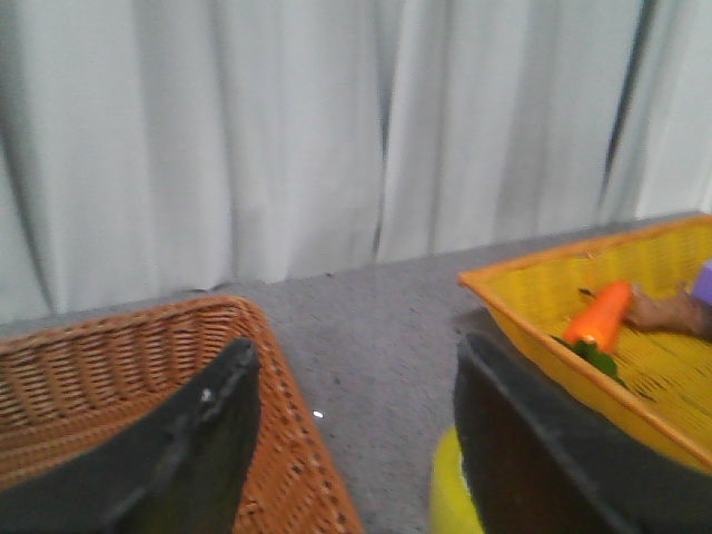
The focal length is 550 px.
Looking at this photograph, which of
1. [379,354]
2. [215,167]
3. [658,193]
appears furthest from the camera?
[658,193]

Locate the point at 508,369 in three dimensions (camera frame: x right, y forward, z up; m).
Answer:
(0.026, 0.093, -0.021)

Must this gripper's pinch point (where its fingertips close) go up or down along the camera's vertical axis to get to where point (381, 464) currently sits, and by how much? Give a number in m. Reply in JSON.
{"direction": "down", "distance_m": 0.122}

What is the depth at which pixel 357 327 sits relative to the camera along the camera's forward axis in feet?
1.779

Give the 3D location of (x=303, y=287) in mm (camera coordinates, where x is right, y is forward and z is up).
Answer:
(-60, 609, -48)

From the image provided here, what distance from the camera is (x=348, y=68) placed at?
535 mm

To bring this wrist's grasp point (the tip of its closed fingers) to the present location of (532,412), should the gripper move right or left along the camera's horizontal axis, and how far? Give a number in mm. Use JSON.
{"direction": "right", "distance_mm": 25}

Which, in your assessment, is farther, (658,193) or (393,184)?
(658,193)

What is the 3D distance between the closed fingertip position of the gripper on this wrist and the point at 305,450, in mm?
215

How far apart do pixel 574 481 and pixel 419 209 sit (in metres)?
0.597

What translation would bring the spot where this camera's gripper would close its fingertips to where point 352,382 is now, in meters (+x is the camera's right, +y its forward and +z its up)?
(-0.004, 0.351, -0.084)

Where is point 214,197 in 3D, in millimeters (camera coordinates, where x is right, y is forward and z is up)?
(-145, 560, 48)

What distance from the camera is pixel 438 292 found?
0.605 meters

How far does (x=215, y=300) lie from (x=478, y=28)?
0.408 metres

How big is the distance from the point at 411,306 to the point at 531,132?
266mm

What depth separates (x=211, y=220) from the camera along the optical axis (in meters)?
0.569

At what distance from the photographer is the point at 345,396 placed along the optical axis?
45.2 centimetres

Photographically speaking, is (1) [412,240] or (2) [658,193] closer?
(1) [412,240]

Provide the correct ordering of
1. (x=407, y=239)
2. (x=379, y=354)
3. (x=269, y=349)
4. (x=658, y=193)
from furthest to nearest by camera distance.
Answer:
1. (x=658, y=193)
2. (x=407, y=239)
3. (x=379, y=354)
4. (x=269, y=349)

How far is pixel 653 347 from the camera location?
1.661ft

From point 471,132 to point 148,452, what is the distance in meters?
0.626

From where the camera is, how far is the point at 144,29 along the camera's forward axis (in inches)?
18.36

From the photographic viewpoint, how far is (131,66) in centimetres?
47.1

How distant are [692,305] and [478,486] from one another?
511mm

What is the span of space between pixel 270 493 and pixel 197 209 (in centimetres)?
31.3

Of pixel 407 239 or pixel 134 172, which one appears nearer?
pixel 134 172

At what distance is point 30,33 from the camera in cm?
44.7
